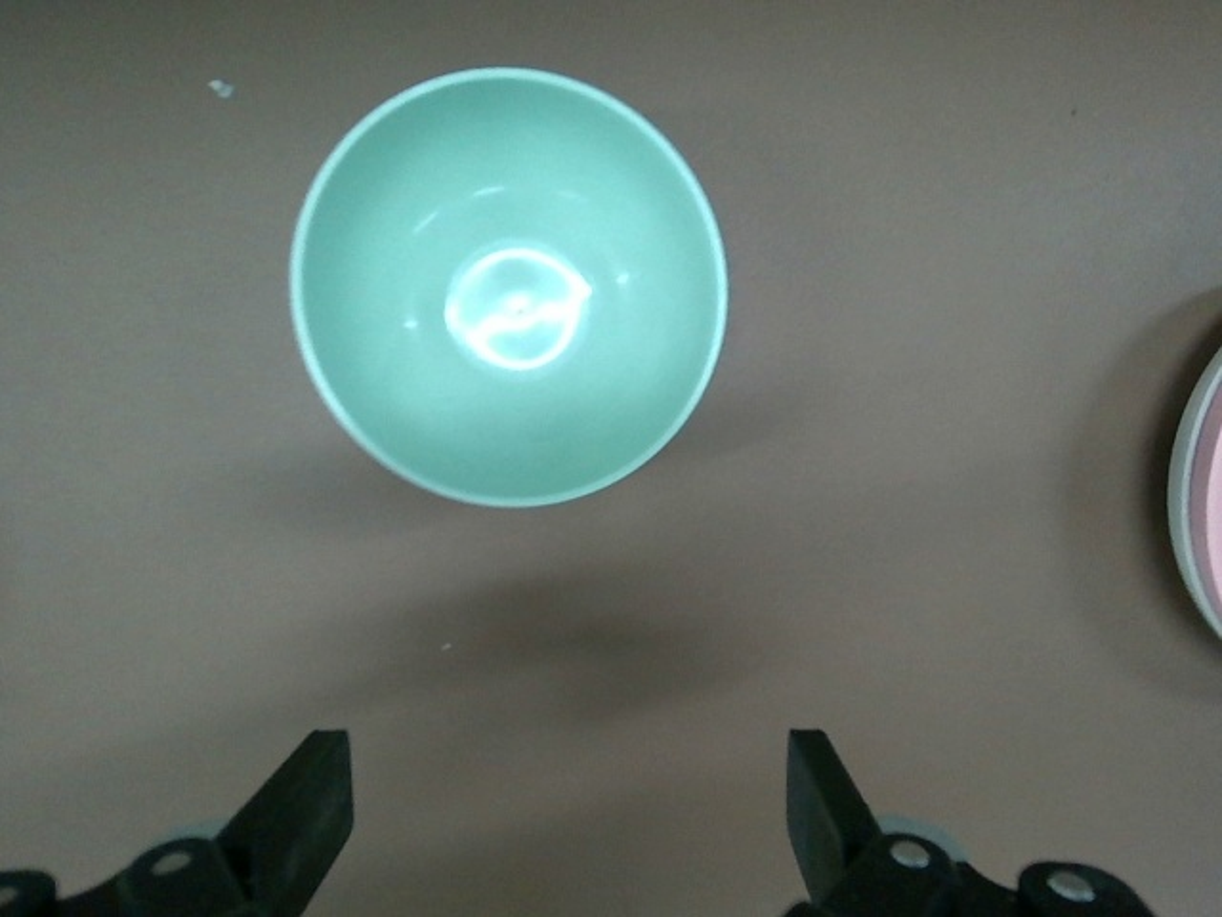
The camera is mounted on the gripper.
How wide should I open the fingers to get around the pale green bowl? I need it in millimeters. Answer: About 132 mm across.
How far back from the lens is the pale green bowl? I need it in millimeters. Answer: Its depth is about 273 mm.
